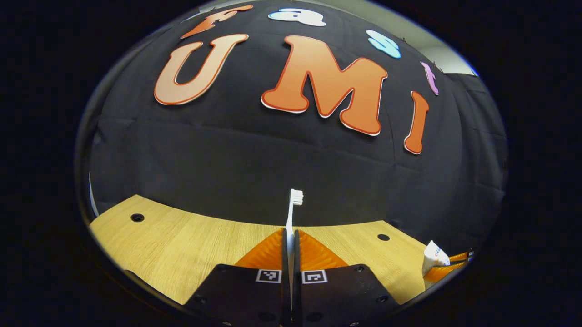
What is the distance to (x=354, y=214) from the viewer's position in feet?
1.670

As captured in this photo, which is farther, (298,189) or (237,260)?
(298,189)

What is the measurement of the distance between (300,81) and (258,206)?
427 millimetres

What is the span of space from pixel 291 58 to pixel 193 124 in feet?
1.106

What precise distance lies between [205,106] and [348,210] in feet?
1.980

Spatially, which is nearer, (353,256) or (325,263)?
(325,263)

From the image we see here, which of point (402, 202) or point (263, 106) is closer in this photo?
point (263, 106)

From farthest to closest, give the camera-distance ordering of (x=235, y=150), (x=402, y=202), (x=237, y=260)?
(x=402, y=202), (x=235, y=150), (x=237, y=260)

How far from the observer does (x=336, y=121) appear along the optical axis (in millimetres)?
377

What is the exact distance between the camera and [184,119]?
306mm

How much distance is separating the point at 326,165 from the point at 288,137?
14.7 centimetres

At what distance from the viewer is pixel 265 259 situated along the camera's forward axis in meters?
0.083

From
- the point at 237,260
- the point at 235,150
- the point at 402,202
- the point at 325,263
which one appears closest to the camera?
the point at 325,263

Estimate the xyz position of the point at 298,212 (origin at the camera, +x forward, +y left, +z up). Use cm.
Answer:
(46.2, -2.6, -17.1)

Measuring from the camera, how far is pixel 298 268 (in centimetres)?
7.3

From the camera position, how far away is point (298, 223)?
0.479 m

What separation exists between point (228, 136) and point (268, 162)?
0.136m

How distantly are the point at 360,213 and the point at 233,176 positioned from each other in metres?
0.498

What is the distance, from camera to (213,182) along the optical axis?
38.2 centimetres

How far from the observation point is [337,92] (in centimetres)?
34.2

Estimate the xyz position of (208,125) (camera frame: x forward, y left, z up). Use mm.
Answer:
(327, 221, 127)

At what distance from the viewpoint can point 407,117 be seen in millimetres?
401

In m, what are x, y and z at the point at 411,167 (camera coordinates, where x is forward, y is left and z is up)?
(0.486, -0.535, 0.001)
